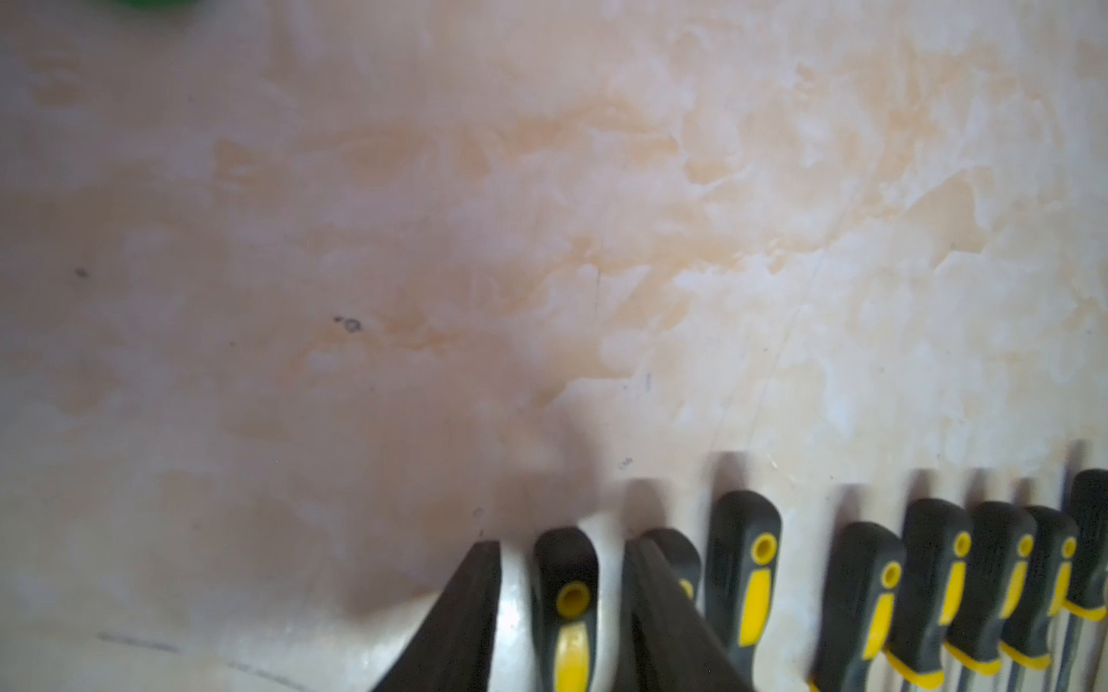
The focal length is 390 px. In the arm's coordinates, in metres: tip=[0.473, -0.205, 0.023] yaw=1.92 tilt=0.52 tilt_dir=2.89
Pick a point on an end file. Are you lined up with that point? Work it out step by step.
End file: at (567, 600)
Going straight down, the gripper lands at: (560, 561)
Error right in the image: about 0.000 m
Error up in the image: about -0.008 m
Image right, in the arm's axes = (cos(yaw), sin(yaw)) = (cos(1.92), sin(1.92)) = (-0.342, 0.940)
Image up, in the arm's axes = (-sin(yaw), cos(yaw)) = (-0.940, -0.342)
Move = error right * image right + error up * image up = 0.000 * (-0.342, 0.940) + (-0.008) * (-0.940, -0.342) = (0.008, 0.003) m
Target = tip + move = (0.473, -0.205) + (0.008, 0.003) = (0.481, -0.202) m
Length of the move = sqrt(0.008^2 + 0.003^2) = 0.009 m
Lined up (within 0.02 m)? 0.009 < 0.02, so yes
